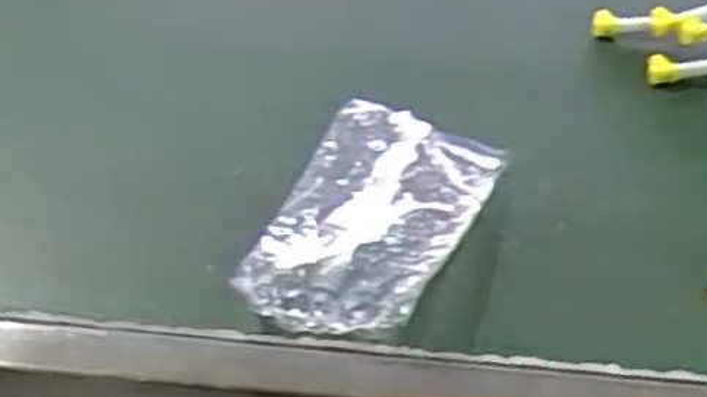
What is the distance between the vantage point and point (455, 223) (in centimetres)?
87.8

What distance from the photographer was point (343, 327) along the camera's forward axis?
786 mm

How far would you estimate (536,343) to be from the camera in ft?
2.590

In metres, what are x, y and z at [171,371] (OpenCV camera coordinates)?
(-0.142, 0.135, 0.739)

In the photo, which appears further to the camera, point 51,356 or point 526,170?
point 526,170

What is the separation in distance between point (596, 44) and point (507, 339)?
47.4cm

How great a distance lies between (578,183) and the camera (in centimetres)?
96.3

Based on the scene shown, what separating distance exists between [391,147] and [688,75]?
0.397 m

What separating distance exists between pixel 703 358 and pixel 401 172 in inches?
12.02

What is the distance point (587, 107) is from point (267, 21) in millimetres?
671

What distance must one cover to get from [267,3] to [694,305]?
92.3 cm

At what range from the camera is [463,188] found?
0.897m

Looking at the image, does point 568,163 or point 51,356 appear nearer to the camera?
point 51,356

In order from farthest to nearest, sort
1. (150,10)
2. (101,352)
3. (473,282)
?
(150,10) → (473,282) → (101,352)

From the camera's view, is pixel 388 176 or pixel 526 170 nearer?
pixel 388 176

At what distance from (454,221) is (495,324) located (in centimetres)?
11.8

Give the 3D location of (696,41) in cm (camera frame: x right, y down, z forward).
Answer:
(38.9, -17.8, 106.9)

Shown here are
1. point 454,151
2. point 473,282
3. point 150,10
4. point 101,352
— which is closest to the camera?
point 101,352

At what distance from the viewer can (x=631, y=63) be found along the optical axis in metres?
1.098

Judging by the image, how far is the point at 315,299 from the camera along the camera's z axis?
79.5 centimetres

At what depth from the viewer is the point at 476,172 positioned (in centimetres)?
91.8

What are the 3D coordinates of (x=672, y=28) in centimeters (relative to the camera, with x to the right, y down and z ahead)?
(36.8, -19.6, 108.7)

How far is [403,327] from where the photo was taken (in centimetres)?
78.3
